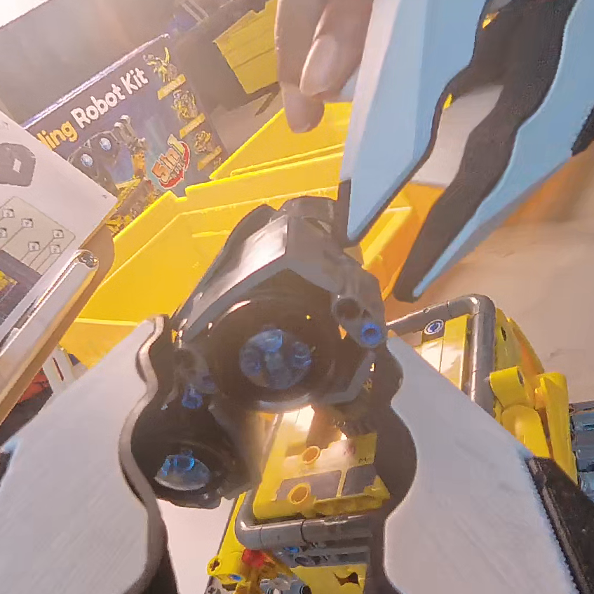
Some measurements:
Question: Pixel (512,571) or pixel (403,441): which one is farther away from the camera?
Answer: Pixel (403,441).

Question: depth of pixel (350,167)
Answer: 0.145 m.

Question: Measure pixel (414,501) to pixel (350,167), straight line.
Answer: 0.088 m.

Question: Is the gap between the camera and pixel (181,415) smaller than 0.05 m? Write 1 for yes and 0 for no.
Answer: 0

